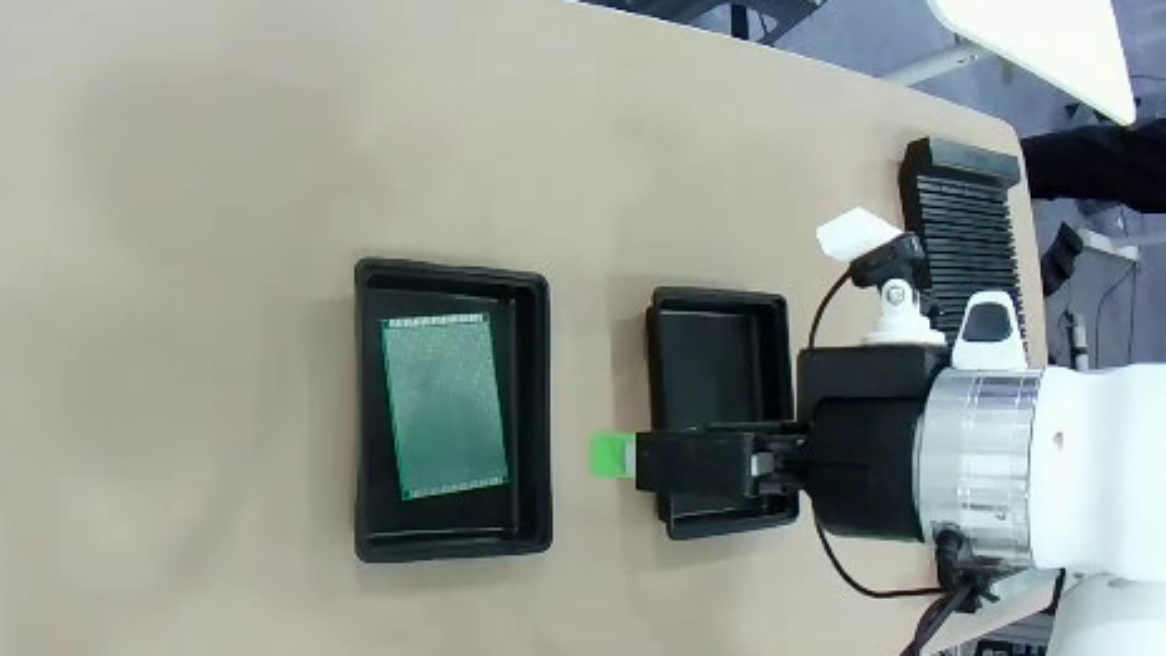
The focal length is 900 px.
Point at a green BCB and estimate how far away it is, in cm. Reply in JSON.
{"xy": [441, 408], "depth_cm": 60.6}
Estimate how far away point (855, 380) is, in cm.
38.9
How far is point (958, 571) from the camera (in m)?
0.361
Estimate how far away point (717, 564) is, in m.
0.721
